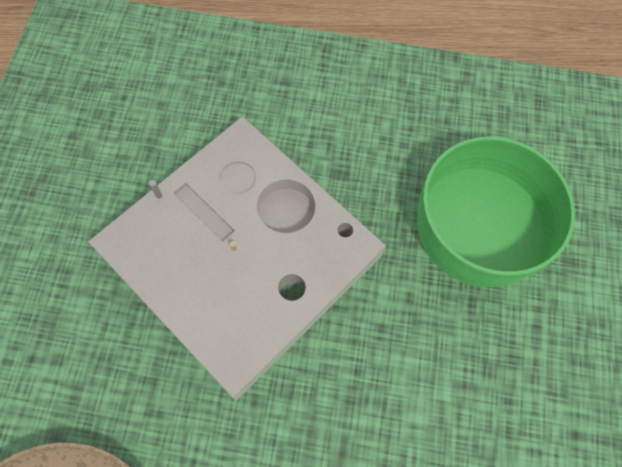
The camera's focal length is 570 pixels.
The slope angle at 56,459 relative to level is 32°.
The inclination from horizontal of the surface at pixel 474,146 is 88°.
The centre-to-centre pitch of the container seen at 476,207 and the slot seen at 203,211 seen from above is 225mm.
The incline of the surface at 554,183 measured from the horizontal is 89°.
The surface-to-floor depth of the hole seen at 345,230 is 23mm.
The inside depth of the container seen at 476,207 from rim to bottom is 43mm.
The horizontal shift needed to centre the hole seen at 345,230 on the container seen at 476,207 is 116mm.
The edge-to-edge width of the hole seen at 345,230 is 12mm.
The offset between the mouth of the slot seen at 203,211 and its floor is 5mm.
